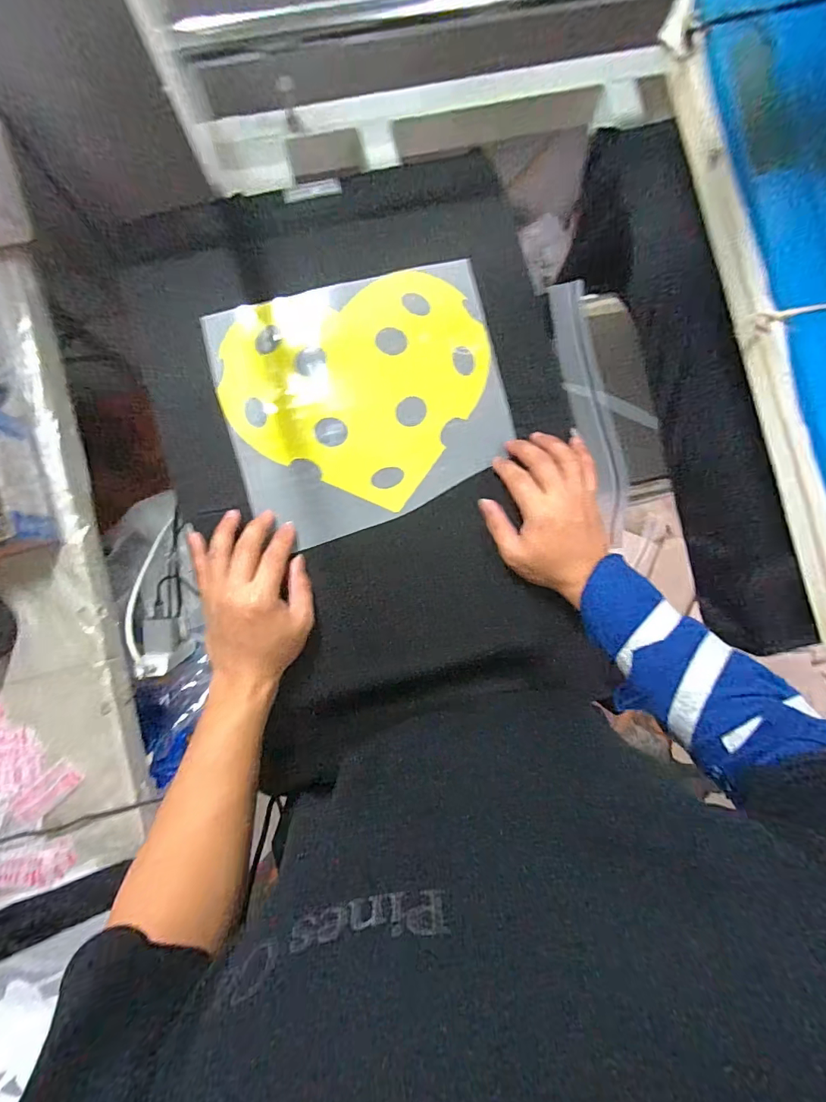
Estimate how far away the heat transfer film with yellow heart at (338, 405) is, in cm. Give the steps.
Edges: (229, 435), (498, 363)
True size ≈ 27.9 cm
Size in pixels = sqrt((498 - 229)^2 + (435 - 363)^2) = 278 px
Focal length ≈ 460 px
Depth = focal length * true size / size in pixels = 460 * 27.9 / 278 = 46.2 cm
